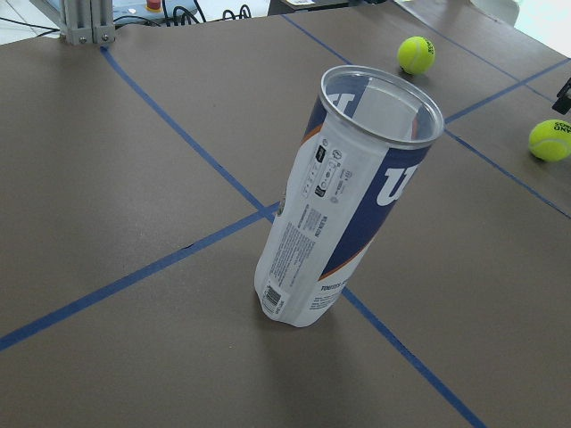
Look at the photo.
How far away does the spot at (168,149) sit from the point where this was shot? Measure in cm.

Roughly 48.2 cm from the viewpoint.

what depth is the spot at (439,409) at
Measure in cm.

Close to 34.7 cm.

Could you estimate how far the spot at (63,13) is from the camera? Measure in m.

It's 0.544 m away.

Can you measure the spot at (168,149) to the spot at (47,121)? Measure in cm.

Roughly 13.3 cm.

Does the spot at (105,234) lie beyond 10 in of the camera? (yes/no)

yes

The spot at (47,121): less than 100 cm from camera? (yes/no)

yes

